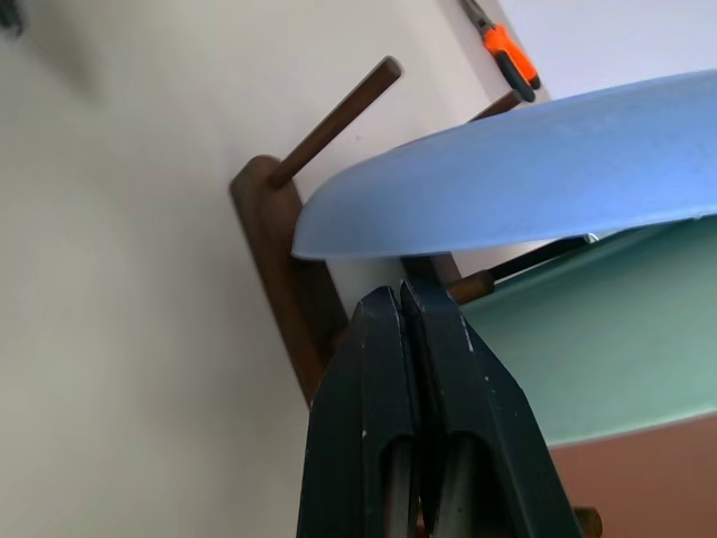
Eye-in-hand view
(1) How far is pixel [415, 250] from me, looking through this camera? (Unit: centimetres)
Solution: ~10.1 centimetres.
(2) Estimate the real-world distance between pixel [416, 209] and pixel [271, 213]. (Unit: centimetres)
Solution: ~10.4 centimetres.
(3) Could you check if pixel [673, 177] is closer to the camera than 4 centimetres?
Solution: No.
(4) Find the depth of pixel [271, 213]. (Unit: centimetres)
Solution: ~19.2 centimetres.
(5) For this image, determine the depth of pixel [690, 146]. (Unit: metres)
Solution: ~0.083 metres.
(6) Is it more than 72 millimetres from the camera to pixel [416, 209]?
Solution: Yes.
